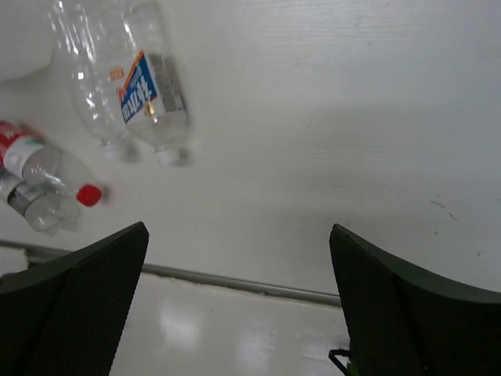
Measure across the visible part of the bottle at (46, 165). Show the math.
Physical size ≈ 6.5 cm
Edge pixels: (34, 186), (57, 148)
Size in pixels = √((57 − 34)² + (186 − 148)²) = 44 px
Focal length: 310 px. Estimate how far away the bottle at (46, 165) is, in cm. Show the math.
Depth = focal length × physical size ÷ size in pixels = 310 × 6.5 ÷ 44 = 45.8 cm
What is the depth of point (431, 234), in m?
0.357
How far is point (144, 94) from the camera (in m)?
0.342
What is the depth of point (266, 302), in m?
0.455
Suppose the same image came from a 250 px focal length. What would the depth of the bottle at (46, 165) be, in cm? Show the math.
Depth = focal length × physical size ÷ size in pixels = 250 × 6.5 ÷ 44 = 36.9 cm
